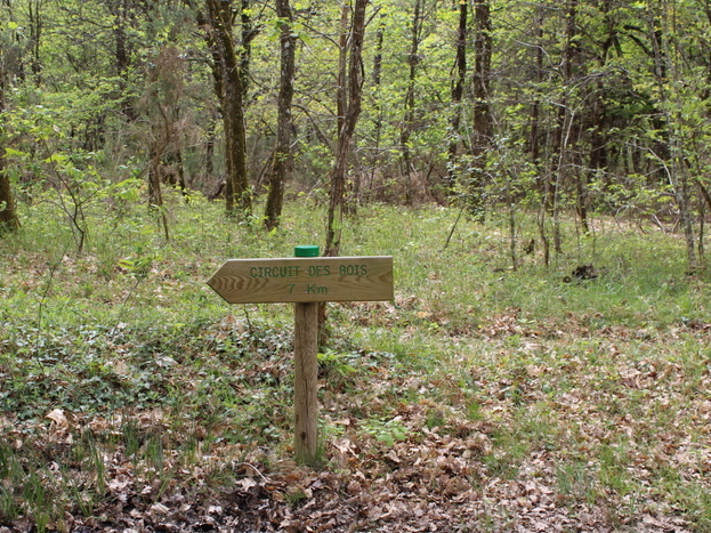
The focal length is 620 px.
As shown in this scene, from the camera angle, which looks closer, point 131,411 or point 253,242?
point 131,411

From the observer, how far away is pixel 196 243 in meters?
10.4

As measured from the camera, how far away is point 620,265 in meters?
11.2

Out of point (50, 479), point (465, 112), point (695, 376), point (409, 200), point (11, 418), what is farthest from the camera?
point (409, 200)

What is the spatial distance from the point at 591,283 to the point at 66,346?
7733 millimetres

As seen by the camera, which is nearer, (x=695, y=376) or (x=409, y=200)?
(x=695, y=376)

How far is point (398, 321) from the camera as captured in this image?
776 centimetres

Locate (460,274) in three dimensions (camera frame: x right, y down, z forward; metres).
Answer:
(1.68, 0.13, 10.08)

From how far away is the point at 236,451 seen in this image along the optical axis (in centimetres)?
439

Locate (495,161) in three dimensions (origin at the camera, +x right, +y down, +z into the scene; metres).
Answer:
(2.49, -1.87, 11.19)

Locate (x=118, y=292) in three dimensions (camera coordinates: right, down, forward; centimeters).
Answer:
(-298, 33, 761)

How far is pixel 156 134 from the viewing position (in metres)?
11.5

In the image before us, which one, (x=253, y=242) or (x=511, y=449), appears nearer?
(x=511, y=449)

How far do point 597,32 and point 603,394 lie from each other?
12220 mm

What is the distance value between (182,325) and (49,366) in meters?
1.27

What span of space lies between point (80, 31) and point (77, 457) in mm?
20503

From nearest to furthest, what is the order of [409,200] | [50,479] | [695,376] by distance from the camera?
[50,479] < [695,376] < [409,200]

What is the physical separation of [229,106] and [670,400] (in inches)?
388

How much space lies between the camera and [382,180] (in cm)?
1815

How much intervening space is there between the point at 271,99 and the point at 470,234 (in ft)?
30.5

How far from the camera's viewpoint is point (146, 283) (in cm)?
791

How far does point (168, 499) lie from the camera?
3.76 m

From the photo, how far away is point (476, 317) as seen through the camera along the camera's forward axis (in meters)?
8.09
